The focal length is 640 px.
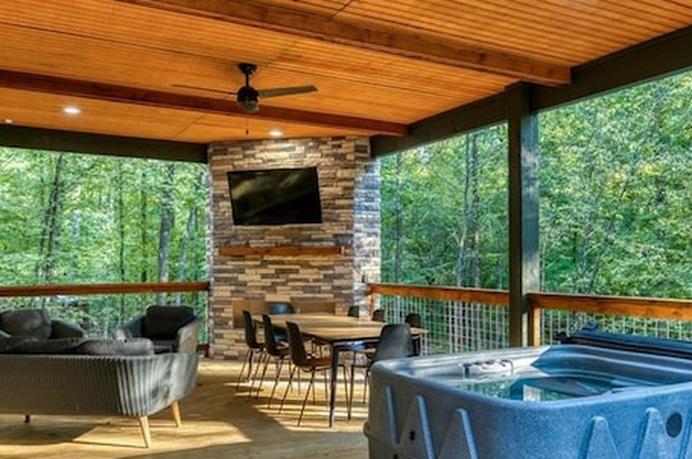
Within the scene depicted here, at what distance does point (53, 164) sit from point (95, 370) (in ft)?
35.7

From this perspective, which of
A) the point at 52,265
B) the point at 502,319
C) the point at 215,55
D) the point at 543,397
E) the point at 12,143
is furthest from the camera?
the point at 52,265

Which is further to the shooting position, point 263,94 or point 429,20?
point 263,94

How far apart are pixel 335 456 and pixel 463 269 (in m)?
9.80

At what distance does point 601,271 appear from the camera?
11170 millimetres

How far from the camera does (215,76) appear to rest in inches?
234

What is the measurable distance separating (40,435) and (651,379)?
170 inches

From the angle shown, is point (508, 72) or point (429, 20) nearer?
point (429, 20)

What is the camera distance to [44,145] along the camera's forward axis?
8.39m

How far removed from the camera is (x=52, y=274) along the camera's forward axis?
13.7 meters

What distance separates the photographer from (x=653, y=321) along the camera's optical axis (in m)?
5.08

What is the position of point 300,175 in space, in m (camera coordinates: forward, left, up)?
(8.35, 0.59, 0.70)

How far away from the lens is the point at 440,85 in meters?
6.16

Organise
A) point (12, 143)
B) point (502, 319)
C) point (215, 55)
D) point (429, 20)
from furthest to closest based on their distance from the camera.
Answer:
point (12, 143), point (502, 319), point (215, 55), point (429, 20)

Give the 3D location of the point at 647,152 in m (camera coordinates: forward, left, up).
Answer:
(10.51, -5.04, 1.29)

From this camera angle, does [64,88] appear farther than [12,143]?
No

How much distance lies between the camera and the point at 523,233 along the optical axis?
5.76 m

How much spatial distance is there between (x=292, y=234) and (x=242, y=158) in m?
1.28

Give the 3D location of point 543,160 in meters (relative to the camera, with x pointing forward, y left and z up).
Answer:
(12.39, -3.89, 1.36)

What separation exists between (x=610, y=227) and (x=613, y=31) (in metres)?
7.10

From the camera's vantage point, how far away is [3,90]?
645 centimetres

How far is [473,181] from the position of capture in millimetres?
13460

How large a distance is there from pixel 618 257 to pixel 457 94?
597 cm
